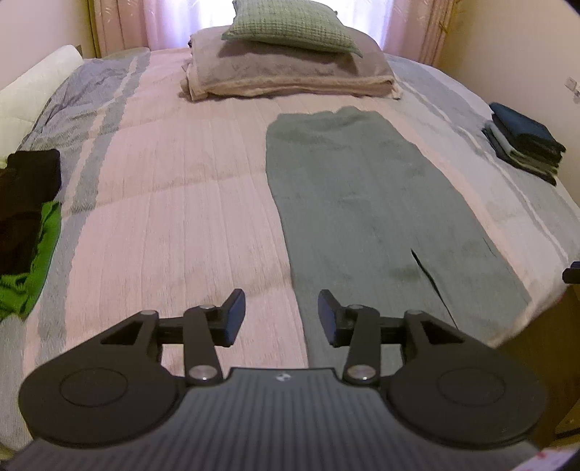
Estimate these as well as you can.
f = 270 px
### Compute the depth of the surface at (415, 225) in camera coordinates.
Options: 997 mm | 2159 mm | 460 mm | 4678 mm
460 mm

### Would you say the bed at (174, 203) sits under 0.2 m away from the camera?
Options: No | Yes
No

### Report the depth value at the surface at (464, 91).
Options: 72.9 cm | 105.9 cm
105.9 cm

